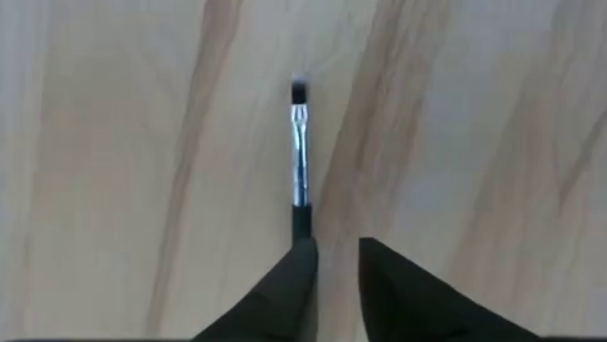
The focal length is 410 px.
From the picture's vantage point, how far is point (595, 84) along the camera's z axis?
0.382 feet

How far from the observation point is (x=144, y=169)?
13.4 cm

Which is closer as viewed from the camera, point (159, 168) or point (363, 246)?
point (363, 246)

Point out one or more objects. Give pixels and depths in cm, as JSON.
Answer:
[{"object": "brush", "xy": [300, 157], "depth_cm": 12.7}]

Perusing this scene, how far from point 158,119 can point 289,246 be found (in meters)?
0.060

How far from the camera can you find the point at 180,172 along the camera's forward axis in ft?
0.436

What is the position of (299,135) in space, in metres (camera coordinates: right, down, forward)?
(-0.001, -0.011, 0.126)

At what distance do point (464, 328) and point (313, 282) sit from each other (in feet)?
0.100

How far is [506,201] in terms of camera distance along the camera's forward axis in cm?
12.7

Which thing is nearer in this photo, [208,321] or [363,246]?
[363,246]

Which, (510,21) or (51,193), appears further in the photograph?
(51,193)

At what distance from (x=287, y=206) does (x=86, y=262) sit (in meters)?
0.078

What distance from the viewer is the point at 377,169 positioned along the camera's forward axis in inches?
5.03

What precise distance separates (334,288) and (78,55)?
113 mm

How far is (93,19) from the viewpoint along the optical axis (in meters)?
0.122

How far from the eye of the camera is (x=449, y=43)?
116 millimetres

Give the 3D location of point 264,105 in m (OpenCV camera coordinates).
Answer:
(-0.012, -0.020, 0.125)

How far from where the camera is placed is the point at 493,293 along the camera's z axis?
0.136m
